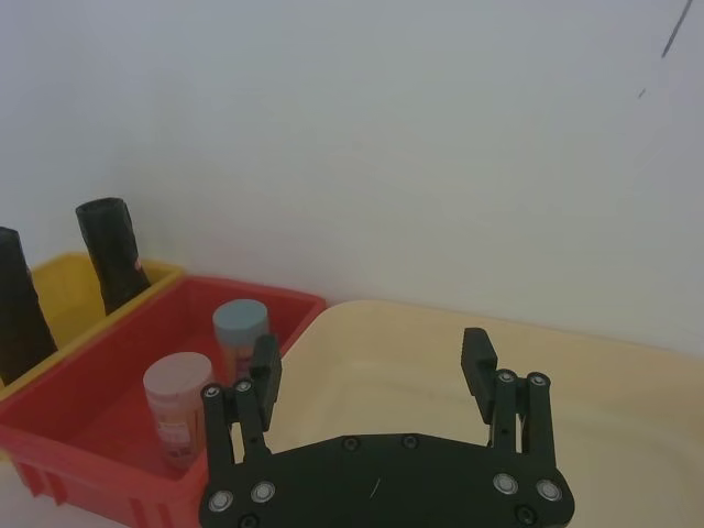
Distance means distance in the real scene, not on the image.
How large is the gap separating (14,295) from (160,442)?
17.3 centimetres

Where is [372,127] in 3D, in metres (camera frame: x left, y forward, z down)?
(-0.016, 0.372, -0.118)

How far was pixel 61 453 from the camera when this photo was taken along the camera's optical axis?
0.275 meters

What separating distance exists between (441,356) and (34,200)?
0.552m

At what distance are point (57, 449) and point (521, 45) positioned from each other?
1.365 feet

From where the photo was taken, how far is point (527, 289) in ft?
1.258

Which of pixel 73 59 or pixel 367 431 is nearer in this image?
pixel 367 431

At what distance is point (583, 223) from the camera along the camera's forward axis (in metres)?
0.340

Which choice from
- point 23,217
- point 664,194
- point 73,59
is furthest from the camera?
point 23,217

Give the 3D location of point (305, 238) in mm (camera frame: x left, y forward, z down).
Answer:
(51, 453, -27)

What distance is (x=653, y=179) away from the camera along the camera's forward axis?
307 millimetres

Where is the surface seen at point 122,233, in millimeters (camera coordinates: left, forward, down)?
(238, 442, -31)

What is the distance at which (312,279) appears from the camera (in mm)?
470

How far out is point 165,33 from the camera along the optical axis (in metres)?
0.404

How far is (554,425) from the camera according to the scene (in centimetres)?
37.5

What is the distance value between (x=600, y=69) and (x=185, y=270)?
458mm

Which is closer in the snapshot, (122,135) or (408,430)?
(408,430)

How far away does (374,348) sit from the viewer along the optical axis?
446 mm

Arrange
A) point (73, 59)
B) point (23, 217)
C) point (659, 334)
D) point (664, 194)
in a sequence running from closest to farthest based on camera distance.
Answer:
point (664, 194), point (659, 334), point (73, 59), point (23, 217)

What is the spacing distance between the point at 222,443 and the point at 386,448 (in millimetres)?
52

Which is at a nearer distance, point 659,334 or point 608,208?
point 608,208

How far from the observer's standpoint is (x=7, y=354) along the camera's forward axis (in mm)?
363

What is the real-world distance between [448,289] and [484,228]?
7.2cm
